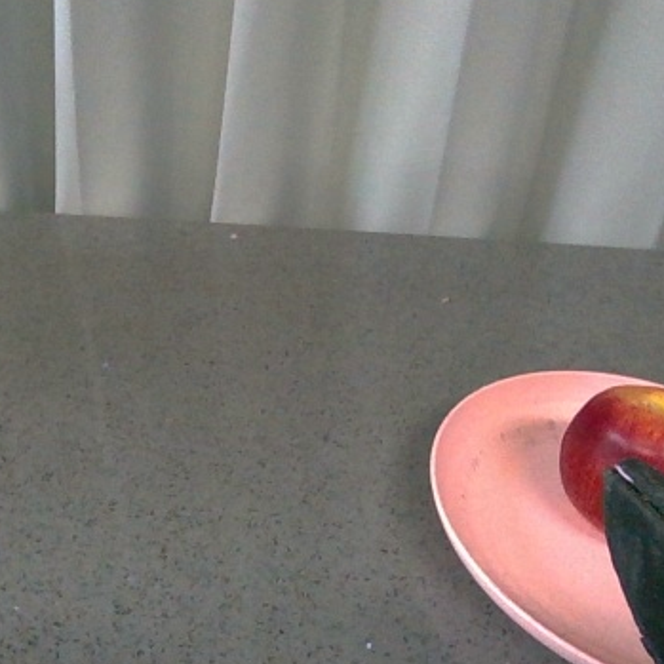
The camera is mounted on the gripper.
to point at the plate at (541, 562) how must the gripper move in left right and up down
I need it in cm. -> right 15.4, then down 22.8
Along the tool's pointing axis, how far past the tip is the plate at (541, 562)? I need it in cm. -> 19.3
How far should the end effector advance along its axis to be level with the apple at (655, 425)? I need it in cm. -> 21.6
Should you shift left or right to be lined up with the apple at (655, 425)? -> right
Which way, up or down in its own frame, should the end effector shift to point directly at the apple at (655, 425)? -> down
